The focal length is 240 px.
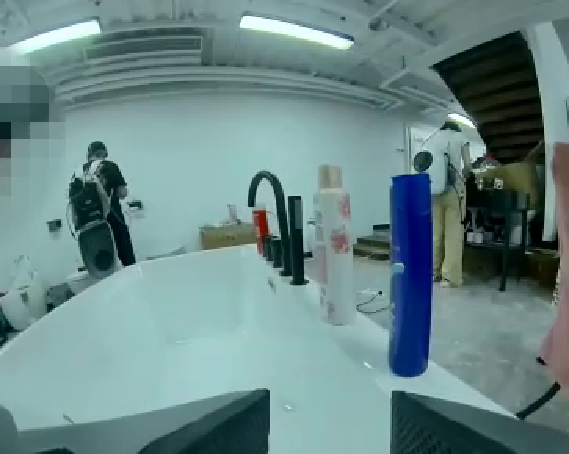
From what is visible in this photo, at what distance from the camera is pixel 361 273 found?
2.567 m

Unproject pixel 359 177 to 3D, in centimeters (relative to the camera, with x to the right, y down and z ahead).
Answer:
(127.3, -88.6, 399.1)

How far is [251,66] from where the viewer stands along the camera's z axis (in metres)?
3.242

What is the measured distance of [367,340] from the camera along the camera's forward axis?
0.246 meters

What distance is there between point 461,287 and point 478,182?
1154 millimetres

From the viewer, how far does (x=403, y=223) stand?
0.158 meters

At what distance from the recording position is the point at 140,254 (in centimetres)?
296.2

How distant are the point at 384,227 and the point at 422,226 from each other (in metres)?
4.452

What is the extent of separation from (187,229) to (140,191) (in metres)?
0.779

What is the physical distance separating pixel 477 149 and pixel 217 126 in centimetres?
514.9

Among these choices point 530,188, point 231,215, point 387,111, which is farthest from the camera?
point 387,111

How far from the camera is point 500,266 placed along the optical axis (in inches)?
69.21

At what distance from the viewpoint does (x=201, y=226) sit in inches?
126.71

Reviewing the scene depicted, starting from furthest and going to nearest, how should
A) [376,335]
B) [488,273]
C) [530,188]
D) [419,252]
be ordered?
[488,273] → [530,188] → [376,335] → [419,252]

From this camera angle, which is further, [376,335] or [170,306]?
[170,306]

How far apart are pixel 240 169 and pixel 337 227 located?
324.8 cm

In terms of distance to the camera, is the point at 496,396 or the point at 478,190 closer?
the point at 496,396

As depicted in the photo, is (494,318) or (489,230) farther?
(489,230)

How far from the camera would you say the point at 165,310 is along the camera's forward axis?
3.807 feet

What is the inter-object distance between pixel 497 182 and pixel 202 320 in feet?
7.894

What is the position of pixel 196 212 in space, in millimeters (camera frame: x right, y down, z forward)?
(-1170, -215, 3196)

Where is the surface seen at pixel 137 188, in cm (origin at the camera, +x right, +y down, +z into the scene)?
(-189.7, -53.7, 295.4)

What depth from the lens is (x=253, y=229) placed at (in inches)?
103.56
